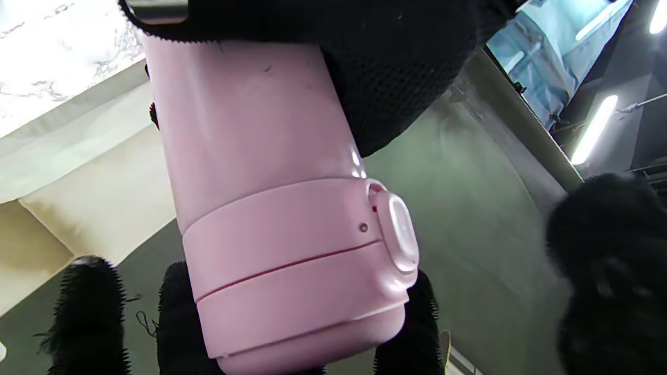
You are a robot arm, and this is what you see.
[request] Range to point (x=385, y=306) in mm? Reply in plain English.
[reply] Estimated at 96 mm.
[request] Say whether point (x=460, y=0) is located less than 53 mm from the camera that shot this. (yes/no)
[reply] no
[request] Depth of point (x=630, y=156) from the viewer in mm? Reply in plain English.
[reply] About 3515 mm.
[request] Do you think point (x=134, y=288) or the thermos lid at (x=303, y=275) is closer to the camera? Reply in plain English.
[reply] The thermos lid at (x=303, y=275) is nearer.
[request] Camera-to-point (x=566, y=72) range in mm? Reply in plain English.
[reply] It's roughly 2810 mm from the lens.
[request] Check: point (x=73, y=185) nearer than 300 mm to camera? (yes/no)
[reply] no
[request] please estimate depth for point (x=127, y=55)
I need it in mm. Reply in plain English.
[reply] That's 404 mm.
